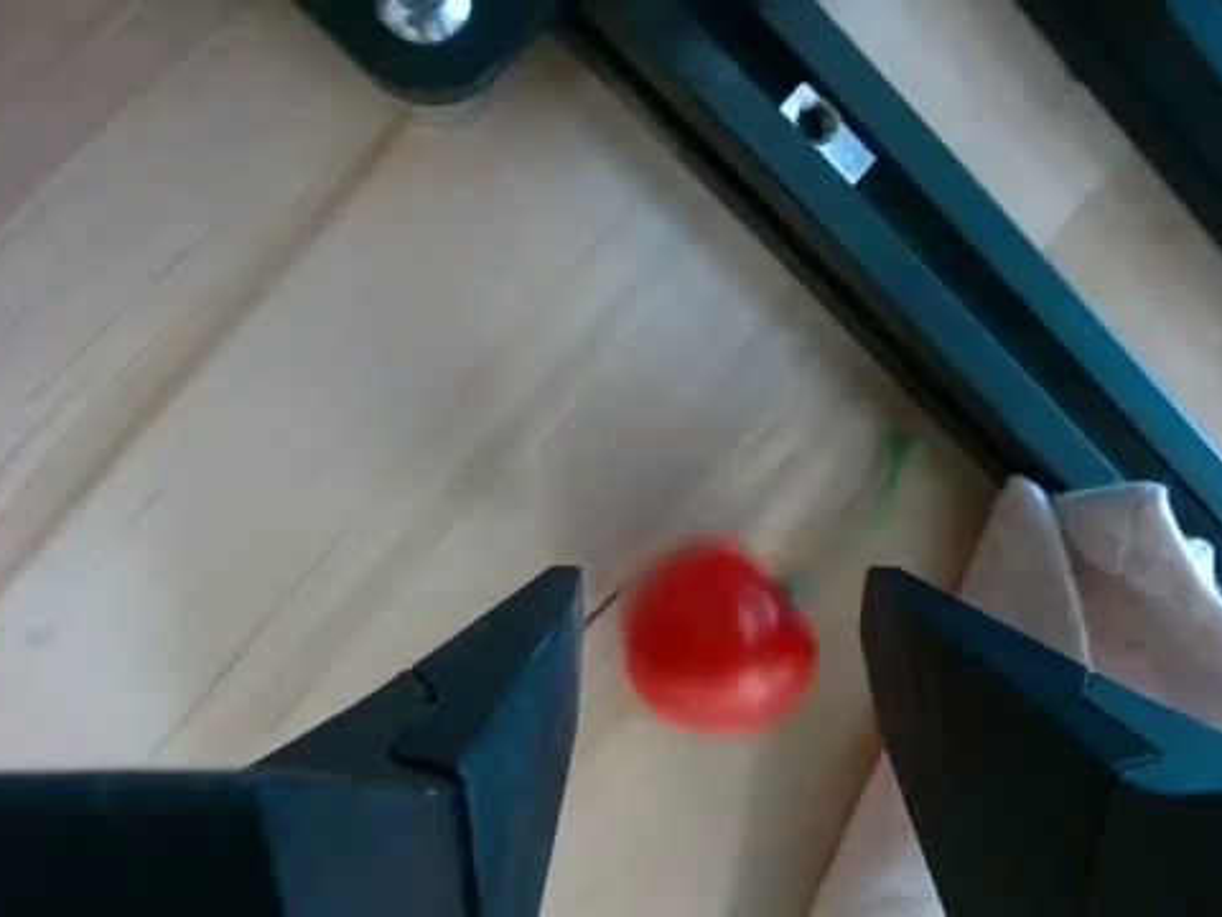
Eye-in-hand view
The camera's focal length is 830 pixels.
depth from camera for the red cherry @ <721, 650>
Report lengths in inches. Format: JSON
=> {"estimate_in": 4.4}
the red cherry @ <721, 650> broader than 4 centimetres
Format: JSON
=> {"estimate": false}
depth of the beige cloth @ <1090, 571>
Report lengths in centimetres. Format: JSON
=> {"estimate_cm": 10.9}
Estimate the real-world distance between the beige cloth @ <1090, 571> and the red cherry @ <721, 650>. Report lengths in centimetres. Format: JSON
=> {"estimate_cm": 5.0}
